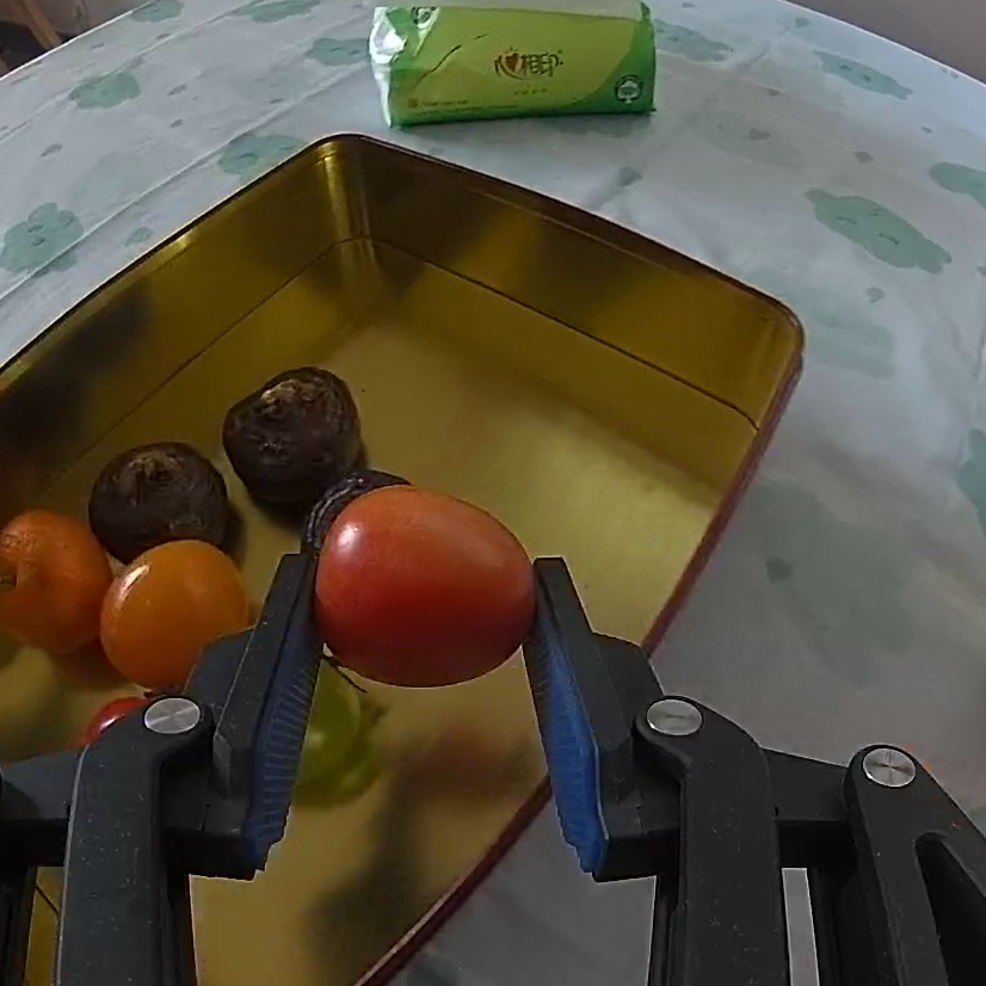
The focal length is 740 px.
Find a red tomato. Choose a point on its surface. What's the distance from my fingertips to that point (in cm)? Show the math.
Where the fingertips would meet: at (423, 587), depth ~ 12.9 cm
Red tomato: at (425, 587), depth ~ 10.2 cm
Ahead = object depth - fingertip depth = 10.2 - 12.9 = -2.7 cm
Right of the fingertips ~ 0.0 cm
Down from the fingertips ~ -0.8 cm
Straight-line distance = sqrt(ahead**2 + right**2 + down**2) = sqrt((-2.7)**2 + 0.0**2 + (-0.8)**2) = 2.8 cm
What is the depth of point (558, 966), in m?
0.12
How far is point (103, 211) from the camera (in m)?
0.32
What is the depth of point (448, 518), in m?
0.11
